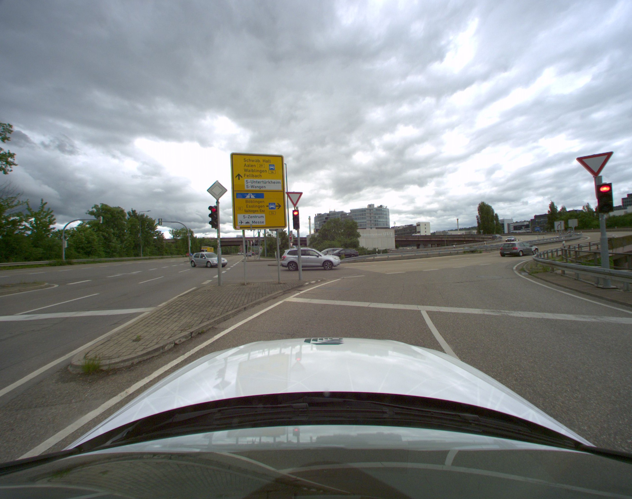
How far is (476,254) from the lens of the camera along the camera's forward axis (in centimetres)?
2918

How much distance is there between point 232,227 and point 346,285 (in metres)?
5.23

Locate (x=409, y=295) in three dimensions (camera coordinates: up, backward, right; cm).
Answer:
(-147, -737, 278)

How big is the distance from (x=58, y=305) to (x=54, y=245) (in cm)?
3482

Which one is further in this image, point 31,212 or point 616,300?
point 31,212

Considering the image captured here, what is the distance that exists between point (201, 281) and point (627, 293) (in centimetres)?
1586

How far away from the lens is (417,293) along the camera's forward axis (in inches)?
304

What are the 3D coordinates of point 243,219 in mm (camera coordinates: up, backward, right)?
(1194, -10059, -3252)

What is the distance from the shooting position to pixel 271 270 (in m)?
18.2

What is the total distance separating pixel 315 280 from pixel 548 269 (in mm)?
12044

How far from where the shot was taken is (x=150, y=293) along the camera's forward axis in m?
8.97

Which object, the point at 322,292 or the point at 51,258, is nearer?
the point at 322,292

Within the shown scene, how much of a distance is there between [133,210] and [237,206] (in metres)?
57.0

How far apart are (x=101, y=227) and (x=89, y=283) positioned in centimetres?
3907

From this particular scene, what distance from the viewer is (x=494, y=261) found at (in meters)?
20.1

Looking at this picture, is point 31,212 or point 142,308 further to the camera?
point 31,212

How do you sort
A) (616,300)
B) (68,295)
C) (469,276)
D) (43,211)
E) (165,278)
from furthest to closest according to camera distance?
(43,211) → (165,278) → (469,276) → (68,295) → (616,300)

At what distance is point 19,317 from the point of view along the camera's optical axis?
5605 millimetres

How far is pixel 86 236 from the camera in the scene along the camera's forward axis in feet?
122

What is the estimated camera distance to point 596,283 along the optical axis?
805 centimetres

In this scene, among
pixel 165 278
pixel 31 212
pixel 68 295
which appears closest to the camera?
pixel 68 295

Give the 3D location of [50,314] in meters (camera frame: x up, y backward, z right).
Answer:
(-1.63, -5.85, -6.67)

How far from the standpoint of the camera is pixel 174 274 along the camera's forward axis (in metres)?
16.0
